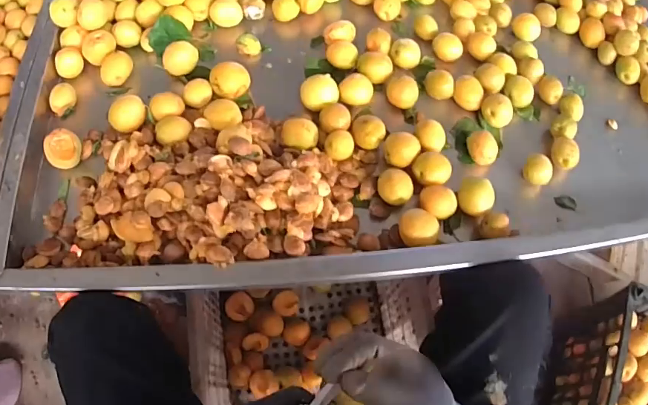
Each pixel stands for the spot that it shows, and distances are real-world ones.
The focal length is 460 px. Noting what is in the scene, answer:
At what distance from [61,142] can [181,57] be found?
0.213 m

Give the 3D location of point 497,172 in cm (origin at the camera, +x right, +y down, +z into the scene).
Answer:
(25.2, -4.1, 62.6)

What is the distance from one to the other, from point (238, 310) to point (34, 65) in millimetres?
572

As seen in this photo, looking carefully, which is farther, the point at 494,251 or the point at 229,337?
the point at 229,337

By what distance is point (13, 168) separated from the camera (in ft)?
1.642

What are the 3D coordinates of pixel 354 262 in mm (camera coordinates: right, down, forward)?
(34, 66, 497)

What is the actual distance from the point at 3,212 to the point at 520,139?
72.9 cm

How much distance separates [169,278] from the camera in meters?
0.465

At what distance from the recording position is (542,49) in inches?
29.56

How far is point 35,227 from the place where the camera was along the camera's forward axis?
20.46 inches

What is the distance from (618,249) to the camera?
99.0cm

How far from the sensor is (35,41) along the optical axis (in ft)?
1.951

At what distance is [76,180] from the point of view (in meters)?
0.552

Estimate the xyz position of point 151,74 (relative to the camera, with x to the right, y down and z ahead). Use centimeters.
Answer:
(-26.0, -19.8, 64.5)

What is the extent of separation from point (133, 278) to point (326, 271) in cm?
21.1

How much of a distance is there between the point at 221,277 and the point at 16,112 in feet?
1.304

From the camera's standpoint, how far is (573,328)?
2.835 feet

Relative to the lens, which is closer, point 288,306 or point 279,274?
point 279,274

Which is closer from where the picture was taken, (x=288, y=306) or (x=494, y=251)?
(x=494, y=251)

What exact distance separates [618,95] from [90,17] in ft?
3.059

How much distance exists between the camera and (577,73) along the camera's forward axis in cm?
72.7
